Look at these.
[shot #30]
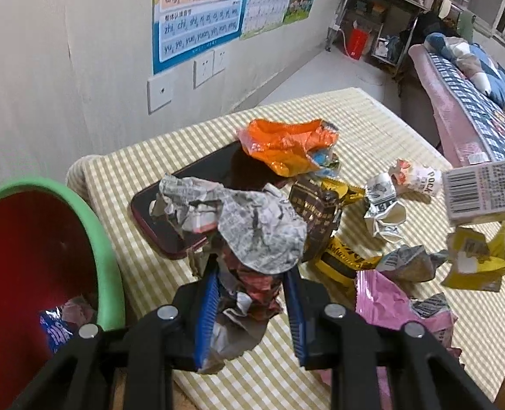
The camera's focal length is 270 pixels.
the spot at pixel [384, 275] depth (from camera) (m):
0.20
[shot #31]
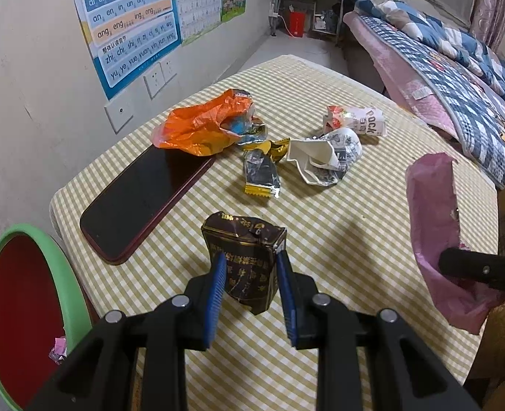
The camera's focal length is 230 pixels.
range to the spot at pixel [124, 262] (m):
0.18
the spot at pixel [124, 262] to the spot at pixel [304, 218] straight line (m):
0.18
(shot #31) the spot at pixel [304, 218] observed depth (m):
0.21
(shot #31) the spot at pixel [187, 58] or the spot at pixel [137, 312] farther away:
spot at pixel [187, 58]
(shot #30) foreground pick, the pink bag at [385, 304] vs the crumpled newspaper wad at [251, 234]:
crumpled newspaper wad
